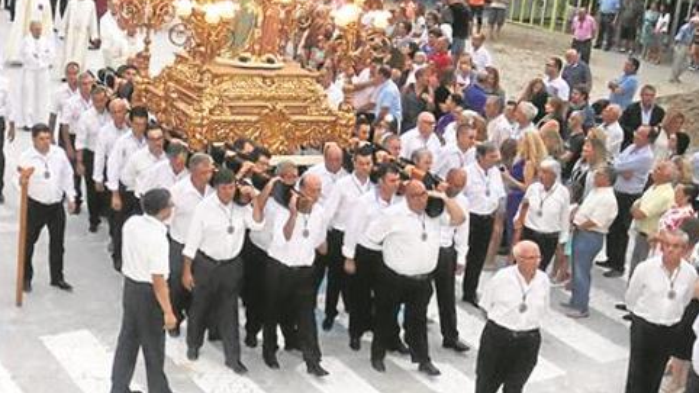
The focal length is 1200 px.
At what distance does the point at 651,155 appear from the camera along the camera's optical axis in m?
13.3

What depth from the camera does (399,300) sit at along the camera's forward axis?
10.2m

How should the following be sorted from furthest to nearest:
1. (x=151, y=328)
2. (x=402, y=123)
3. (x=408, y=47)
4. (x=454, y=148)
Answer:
(x=408, y=47)
(x=402, y=123)
(x=454, y=148)
(x=151, y=328)

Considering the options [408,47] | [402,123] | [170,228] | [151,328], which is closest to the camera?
[151,328]

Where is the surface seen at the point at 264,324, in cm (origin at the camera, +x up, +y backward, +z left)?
(-109, -1019, 72)

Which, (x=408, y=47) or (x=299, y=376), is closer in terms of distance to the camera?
(x=299, y=376)

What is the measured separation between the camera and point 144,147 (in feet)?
38.1

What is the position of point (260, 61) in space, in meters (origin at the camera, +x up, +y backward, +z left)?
(1.56, -13.99, 1.04)

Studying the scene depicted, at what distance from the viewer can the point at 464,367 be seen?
35.0 feet

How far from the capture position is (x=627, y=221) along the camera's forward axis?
13662 mm

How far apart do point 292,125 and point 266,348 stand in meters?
3.90

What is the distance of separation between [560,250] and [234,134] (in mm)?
3742

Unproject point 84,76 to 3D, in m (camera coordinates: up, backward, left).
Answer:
(1.29, -12.71, 2.82)

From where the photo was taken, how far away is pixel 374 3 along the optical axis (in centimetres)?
1497

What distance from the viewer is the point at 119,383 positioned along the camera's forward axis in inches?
357

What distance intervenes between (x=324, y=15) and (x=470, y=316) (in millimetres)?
4903

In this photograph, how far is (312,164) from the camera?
13.0 meters

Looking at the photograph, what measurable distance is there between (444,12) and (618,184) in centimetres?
1152

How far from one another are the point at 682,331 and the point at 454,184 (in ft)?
7.22

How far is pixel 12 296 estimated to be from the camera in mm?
10979

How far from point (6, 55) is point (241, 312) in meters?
11.4

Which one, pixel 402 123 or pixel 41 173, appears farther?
pixel 402 123
